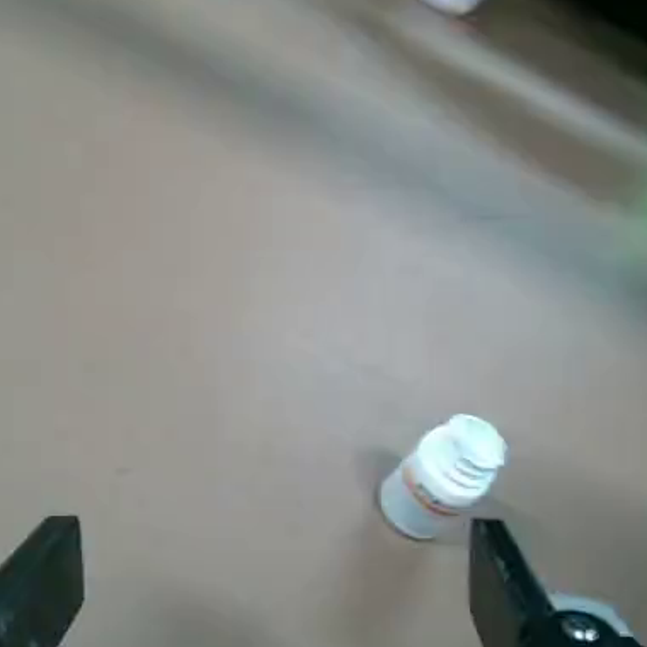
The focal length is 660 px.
right of the claw: the vitamin box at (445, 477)?
[A] No
[B] Yes
B

How far forward must the end effector still travel before its fingertips come level with the vitamin box?
[A] 111 mm
[B] 53 mm
A

